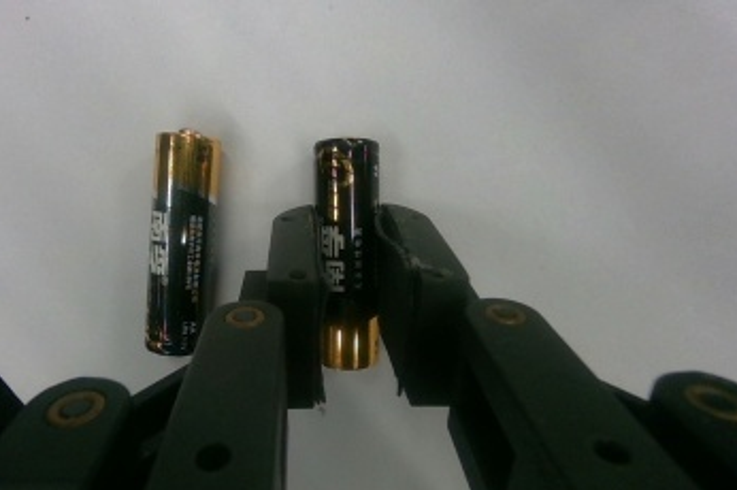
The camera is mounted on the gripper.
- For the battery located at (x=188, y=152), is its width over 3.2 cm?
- no
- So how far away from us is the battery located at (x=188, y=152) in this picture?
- Maybe 9.9 cm.
